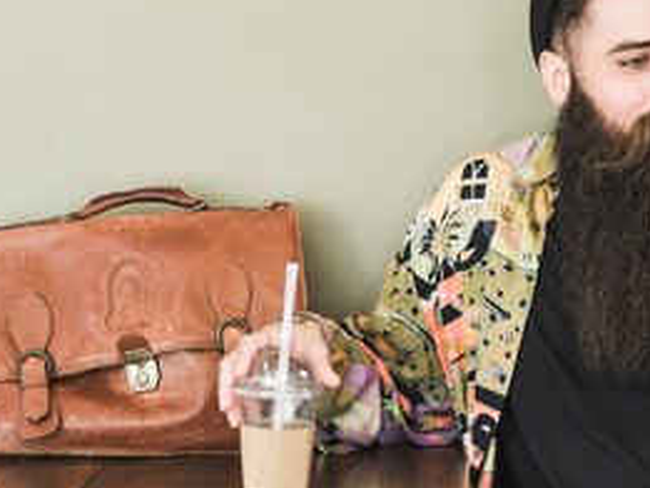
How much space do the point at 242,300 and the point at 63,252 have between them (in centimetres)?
23

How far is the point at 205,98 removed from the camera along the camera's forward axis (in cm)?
258

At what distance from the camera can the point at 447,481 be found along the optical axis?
6.89 ft

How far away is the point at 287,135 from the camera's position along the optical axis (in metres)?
2.58

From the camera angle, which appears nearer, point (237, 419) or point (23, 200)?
point (237, 419)

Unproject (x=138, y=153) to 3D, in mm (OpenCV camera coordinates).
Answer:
(-259, -127, 2584)

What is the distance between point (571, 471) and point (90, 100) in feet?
2.82

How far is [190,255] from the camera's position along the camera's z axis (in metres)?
2.35

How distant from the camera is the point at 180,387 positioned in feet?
7.60

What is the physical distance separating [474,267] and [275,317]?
262 mm

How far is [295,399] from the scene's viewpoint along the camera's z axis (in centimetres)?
208

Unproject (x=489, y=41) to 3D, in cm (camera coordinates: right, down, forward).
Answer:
(23, -28, 255)

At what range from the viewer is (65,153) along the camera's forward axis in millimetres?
2590

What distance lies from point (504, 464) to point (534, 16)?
0.58 m

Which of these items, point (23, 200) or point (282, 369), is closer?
point (282, 369)

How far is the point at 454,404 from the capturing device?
2331 millimetres

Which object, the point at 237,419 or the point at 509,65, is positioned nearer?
the point at 237,419

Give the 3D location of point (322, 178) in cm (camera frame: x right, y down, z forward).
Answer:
(0, -9, 258)

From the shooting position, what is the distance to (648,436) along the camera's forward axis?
2.24m

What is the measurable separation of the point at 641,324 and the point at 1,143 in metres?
0.94

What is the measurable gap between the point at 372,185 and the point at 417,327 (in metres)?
0.26
